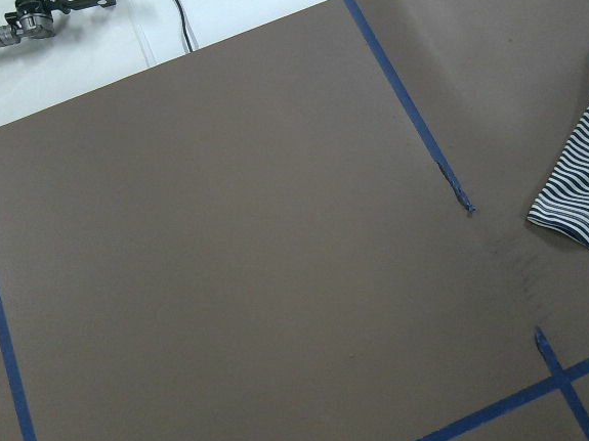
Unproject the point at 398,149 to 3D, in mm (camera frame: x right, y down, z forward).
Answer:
(95, -64, 432)

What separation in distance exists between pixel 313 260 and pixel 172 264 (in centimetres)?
12.2

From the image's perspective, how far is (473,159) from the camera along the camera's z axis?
0.427 meters

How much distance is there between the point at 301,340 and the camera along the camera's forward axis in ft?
1.275

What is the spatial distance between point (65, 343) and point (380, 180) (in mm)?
303

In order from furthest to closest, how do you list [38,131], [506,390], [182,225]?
[38,131] → [182,225] → [506,390]

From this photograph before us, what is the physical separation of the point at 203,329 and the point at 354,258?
0.140m

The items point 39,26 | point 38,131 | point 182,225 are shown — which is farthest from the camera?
point 39,26

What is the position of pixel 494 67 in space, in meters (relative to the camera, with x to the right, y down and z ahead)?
(0.189, -0.145, 0.452)

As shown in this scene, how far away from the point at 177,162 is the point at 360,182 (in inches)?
6.57

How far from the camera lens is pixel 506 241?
40.6 cm

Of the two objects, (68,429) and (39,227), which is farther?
(39,227)

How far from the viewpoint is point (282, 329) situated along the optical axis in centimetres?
39.2

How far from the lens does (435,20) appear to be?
0.469 metres

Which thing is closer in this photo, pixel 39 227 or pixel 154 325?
pixel 154 325

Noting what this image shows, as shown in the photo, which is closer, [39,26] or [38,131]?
[38,131]

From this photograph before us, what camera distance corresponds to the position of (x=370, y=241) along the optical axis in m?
0.409

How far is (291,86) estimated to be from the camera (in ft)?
1.490

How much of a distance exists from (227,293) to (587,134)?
0.351 meters

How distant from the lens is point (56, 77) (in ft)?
1.907

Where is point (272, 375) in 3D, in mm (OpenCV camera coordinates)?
(-17, 124, 382)

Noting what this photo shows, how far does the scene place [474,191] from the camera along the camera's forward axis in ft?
1.374

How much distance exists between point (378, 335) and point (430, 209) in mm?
118
